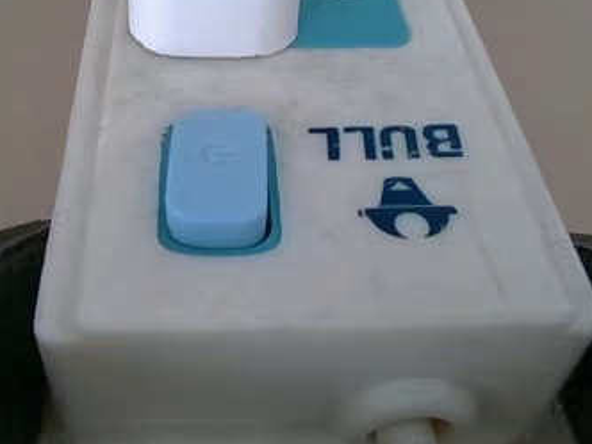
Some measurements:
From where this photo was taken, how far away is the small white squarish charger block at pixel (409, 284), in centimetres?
about 6.9 centimetres
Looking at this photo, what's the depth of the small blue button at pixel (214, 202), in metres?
about 0.072 metres
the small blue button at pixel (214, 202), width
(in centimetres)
about 1.1 centimetres
